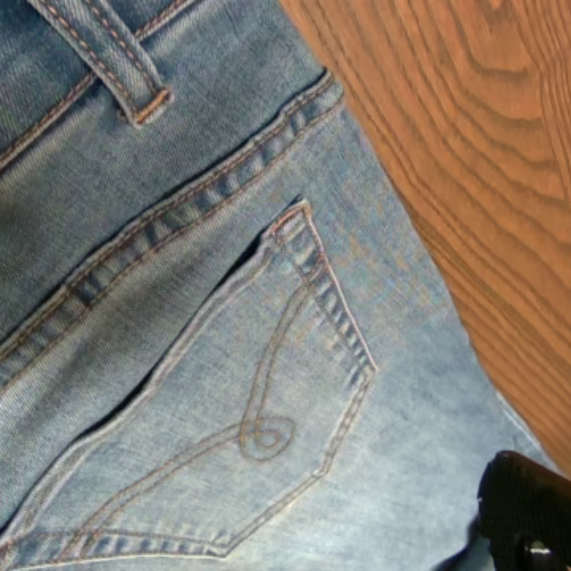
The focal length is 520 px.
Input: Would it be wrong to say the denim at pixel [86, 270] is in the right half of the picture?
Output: Yes
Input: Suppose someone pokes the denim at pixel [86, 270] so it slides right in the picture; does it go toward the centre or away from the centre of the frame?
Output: Toward the centre
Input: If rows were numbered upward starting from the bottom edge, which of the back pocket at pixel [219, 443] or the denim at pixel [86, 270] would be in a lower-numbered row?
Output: The back pocket
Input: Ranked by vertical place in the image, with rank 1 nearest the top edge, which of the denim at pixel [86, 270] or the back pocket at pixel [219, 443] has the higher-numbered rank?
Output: The back pocket
